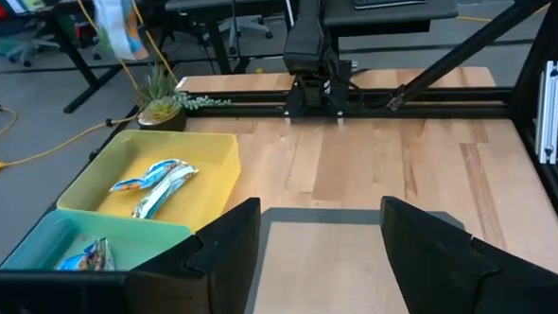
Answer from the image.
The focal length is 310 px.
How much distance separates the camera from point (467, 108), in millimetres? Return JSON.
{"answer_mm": 554}
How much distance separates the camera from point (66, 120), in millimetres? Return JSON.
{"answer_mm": 2576}
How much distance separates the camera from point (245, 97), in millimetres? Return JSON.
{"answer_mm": 701}
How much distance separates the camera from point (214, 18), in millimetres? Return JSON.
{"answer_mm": 895}
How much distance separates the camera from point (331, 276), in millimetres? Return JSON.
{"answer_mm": 394}
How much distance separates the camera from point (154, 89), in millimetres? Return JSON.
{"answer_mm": 637}
